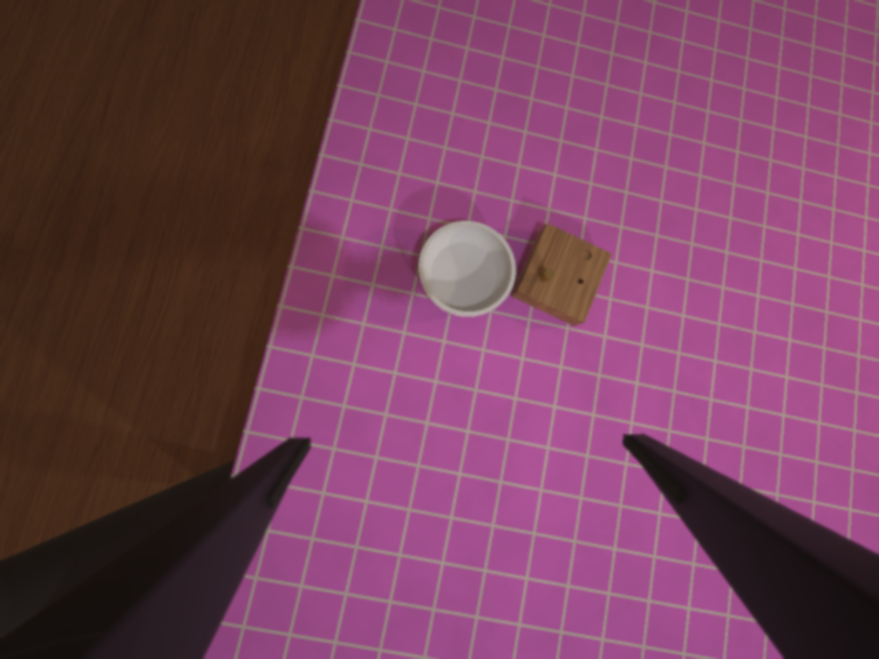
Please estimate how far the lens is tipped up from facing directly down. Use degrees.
9
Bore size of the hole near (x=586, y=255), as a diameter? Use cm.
1
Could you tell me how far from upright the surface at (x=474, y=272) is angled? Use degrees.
90
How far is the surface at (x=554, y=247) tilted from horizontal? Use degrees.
0
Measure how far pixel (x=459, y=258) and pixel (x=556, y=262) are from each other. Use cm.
10
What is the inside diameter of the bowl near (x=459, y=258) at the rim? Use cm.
9
